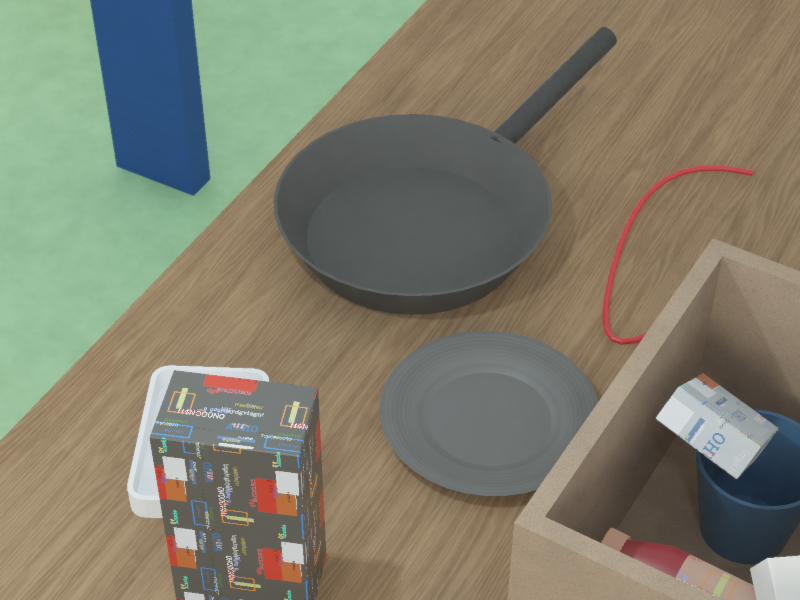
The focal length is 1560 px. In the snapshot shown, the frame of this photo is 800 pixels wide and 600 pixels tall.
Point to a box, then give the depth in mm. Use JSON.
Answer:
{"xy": [717, 424], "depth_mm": 1016}

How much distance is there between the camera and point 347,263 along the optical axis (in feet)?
4.411

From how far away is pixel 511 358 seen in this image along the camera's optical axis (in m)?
1.256

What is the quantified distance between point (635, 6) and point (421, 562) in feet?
2.461

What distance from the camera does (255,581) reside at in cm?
106.1

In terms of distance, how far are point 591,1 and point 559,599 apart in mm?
850

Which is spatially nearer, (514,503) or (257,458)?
(257,458)

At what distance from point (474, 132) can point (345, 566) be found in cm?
46.6

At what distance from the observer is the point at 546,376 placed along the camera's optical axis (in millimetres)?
1242

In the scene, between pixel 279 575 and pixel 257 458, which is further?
pixel 279 575

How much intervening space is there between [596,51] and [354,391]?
17.19 inches

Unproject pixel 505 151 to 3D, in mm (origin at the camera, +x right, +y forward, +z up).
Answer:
(95, 1402, 134)

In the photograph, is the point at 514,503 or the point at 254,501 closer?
the point at 254,501

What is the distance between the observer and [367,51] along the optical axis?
10.205ft

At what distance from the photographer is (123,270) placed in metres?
2.651

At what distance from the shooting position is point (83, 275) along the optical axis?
8.668 feet

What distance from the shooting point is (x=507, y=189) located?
1.400 meters

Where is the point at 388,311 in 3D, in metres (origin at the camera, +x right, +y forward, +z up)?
(-0.010, 1.303, -0.010)
